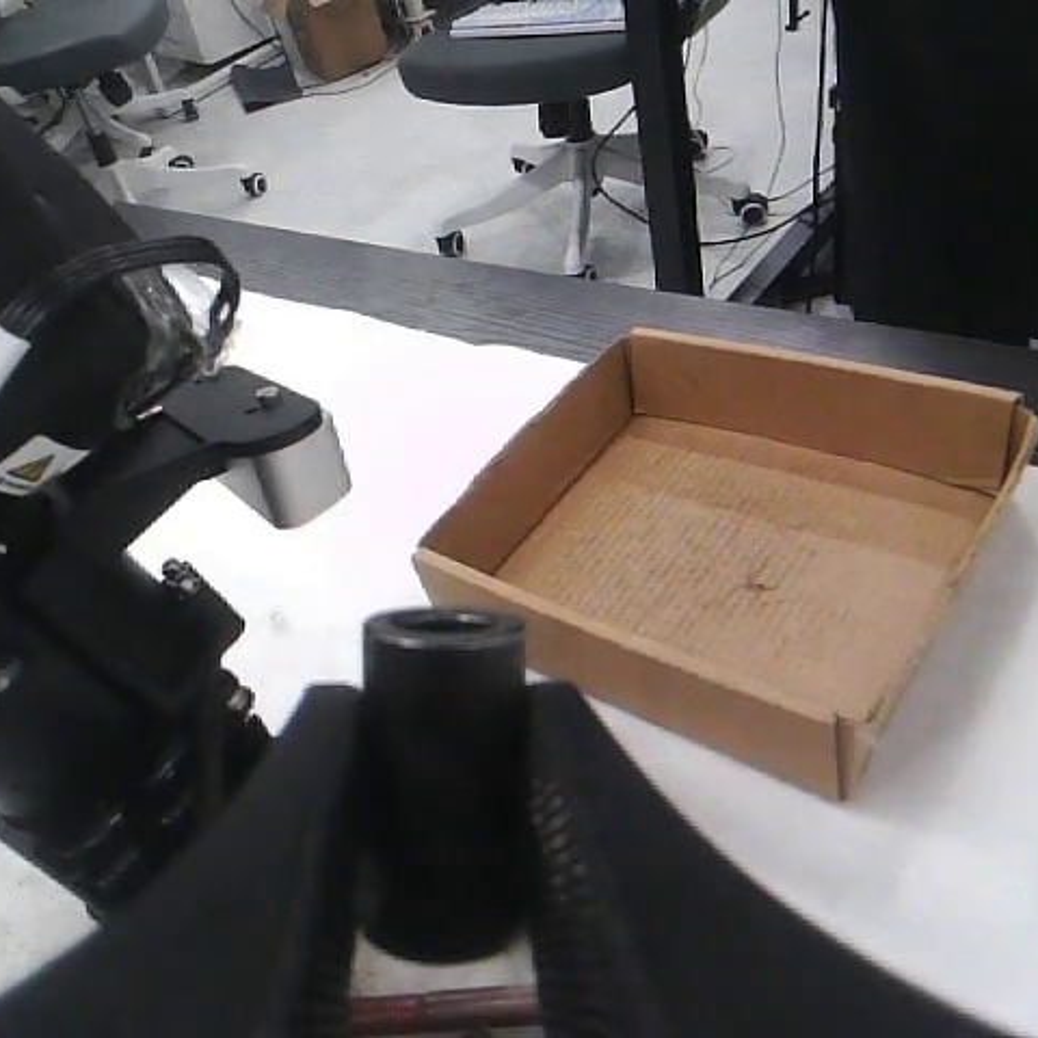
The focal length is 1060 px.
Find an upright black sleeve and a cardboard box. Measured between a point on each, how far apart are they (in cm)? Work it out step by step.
Upright black sleeve: at (444, 803), depth: about 10.4 cm
Cardboard box: at (613, 651), depth: about 32.4 cm
Offset across the image: about 5.7 cm
Depth offset = 32.4 - 10.4 = 22.0 cm
Distance = sqrt(offset across the image^2 + depth offset^2) = sqrt(5.7^2 + 22.0^2) = 22.7 cm
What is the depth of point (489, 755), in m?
0.105
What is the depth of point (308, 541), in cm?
45.1
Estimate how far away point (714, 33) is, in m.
2.754
